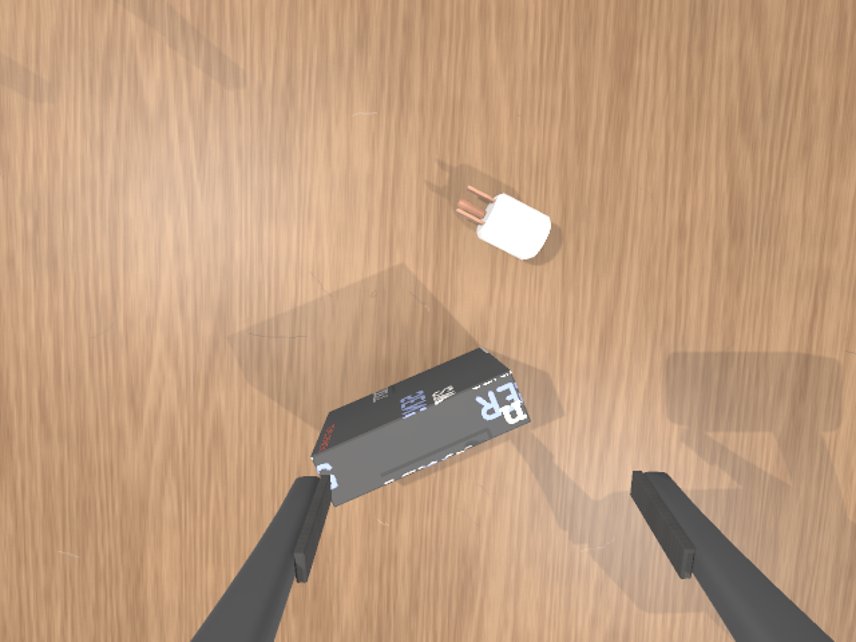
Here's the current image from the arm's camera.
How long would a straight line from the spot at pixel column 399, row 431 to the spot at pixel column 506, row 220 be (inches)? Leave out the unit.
4.5
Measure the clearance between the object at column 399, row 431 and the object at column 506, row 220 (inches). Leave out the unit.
2.1
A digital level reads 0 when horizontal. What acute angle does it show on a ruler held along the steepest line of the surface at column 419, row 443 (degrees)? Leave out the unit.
0
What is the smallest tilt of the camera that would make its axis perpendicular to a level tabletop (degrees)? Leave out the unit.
7
